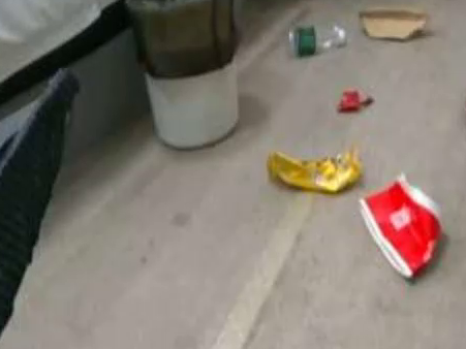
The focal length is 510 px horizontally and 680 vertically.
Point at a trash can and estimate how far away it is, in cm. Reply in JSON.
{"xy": [181, 12], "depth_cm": 101.1}
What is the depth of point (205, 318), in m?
0.743
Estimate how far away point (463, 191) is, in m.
0.899
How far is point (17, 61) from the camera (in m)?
0.933
